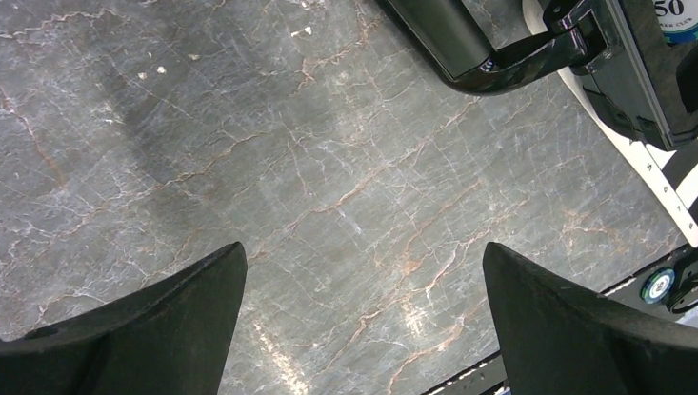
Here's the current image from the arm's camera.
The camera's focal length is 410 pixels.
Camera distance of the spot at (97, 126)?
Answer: 165 mm
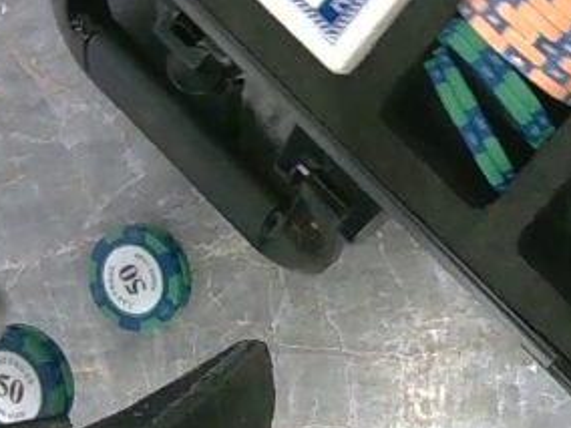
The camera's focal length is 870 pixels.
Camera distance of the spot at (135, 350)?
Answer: 358 mm
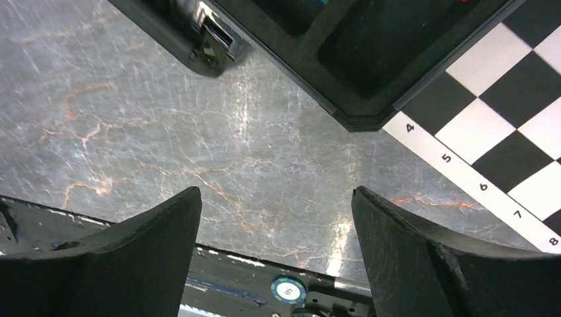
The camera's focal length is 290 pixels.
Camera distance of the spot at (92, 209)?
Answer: 345 mm
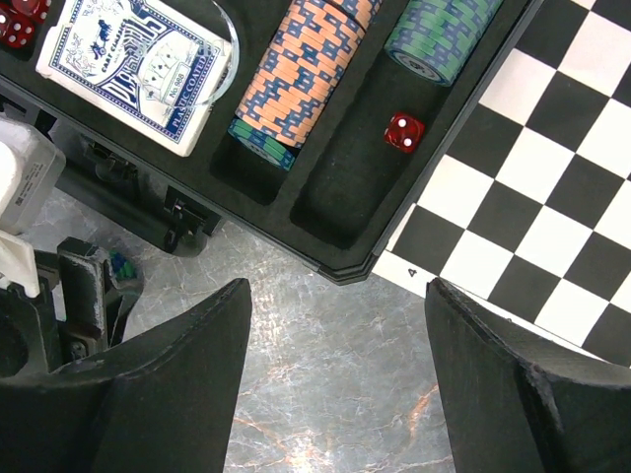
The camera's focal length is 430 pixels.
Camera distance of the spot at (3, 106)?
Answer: 266 mm
